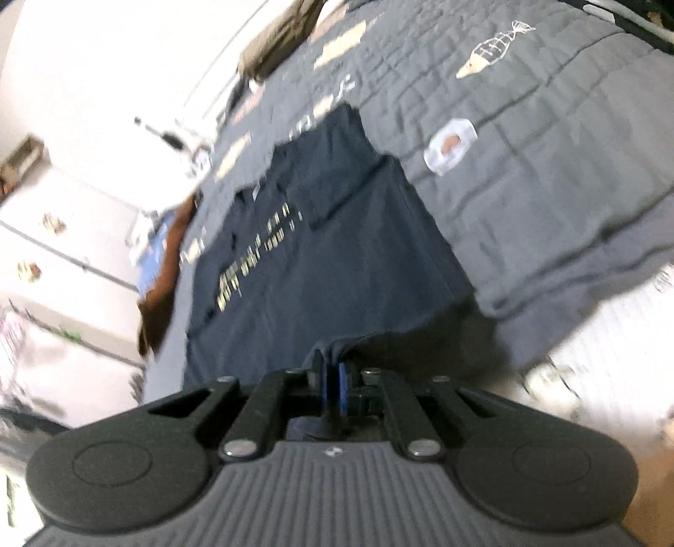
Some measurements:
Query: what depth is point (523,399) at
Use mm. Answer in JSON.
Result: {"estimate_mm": 177}
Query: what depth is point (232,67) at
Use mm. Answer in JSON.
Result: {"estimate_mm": 1464}
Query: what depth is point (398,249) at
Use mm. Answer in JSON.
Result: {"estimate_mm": 274}
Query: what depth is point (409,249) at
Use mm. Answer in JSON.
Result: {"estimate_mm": 266}
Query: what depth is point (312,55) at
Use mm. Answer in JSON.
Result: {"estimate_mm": 890}
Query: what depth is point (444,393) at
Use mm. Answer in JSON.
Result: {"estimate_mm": 79}
